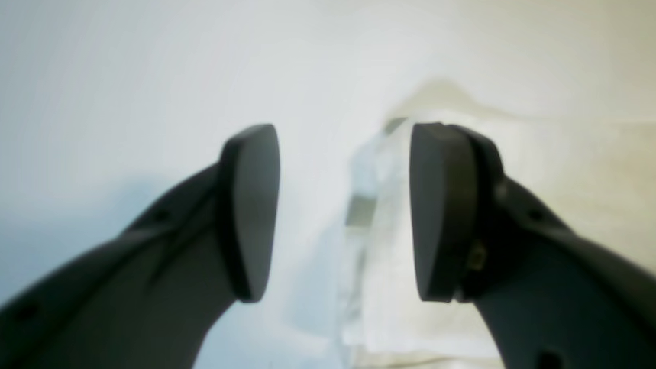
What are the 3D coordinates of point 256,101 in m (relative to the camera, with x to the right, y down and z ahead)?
(-0.038, -0.044, 0.223)

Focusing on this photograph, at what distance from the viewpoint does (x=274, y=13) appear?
0.224m

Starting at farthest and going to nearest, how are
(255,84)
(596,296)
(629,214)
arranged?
(255,84) → (629,214) → (596,296)

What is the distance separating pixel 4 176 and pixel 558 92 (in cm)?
32.3

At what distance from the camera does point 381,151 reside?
20.0cm

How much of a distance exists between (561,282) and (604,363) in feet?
0.044

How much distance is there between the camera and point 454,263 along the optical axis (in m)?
0.087

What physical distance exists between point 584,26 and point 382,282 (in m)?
0.149

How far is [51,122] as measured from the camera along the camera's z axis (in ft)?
0.867

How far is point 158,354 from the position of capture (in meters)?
0.076

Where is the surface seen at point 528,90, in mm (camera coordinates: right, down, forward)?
(91, -43, 182)

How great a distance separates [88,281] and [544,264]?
75 mm

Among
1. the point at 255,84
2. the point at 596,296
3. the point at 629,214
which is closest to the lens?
the point at 596,296

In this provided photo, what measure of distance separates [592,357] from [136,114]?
0.812 feet

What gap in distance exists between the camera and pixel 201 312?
0.089 metres

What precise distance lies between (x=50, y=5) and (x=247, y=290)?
0.896ft

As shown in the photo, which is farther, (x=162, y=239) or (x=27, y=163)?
(x=27, y=163)

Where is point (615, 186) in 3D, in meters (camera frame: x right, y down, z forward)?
(0.123, 0.001, 0.169)

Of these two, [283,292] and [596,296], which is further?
[283,292]

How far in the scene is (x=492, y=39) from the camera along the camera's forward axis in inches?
7.41

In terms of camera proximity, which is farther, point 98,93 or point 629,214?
point 98,93

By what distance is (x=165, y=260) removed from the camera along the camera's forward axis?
0.251ft

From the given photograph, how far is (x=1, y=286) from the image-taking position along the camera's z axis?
0.872 ft
